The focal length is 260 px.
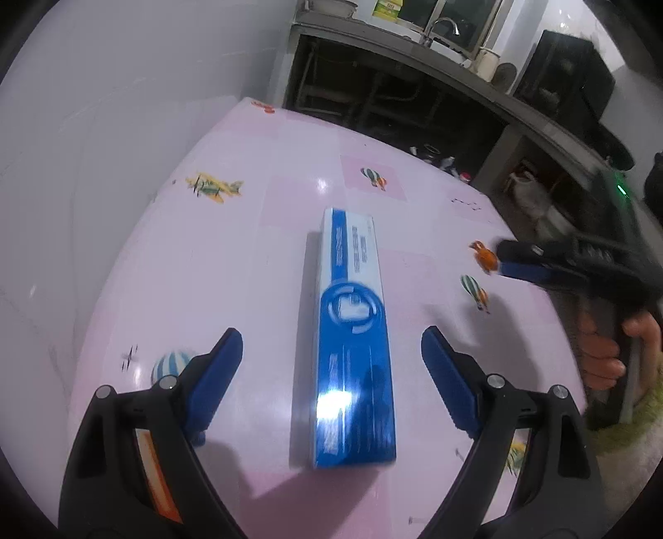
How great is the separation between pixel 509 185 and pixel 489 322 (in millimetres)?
985

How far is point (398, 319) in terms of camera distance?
209 millimetres

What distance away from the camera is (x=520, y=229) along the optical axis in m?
0.802

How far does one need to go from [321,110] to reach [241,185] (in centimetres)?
138.1

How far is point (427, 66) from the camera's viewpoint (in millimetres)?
776

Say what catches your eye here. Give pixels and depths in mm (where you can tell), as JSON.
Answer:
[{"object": "black appliance", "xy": [568, 83]}, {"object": "white wall", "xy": [104, 125]}, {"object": "pink table", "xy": [257, 257], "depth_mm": 207}]

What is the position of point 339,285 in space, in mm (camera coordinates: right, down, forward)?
(5, 15, 175)

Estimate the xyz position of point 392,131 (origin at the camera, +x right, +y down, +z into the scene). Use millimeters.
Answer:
(348, -768, 1313)

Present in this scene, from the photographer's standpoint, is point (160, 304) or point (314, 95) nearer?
point (160, 304)

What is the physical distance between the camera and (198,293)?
0.170 meters

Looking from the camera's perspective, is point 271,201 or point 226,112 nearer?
point 271,201

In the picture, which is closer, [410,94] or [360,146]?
[360,146]

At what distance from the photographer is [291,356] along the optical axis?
0.162 meters

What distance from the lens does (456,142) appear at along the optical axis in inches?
51.25

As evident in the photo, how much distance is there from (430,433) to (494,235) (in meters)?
0.358

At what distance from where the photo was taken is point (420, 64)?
0.778 m

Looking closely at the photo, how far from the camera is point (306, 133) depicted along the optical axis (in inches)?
15.77

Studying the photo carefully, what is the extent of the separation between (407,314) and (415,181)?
27.2 centimetres
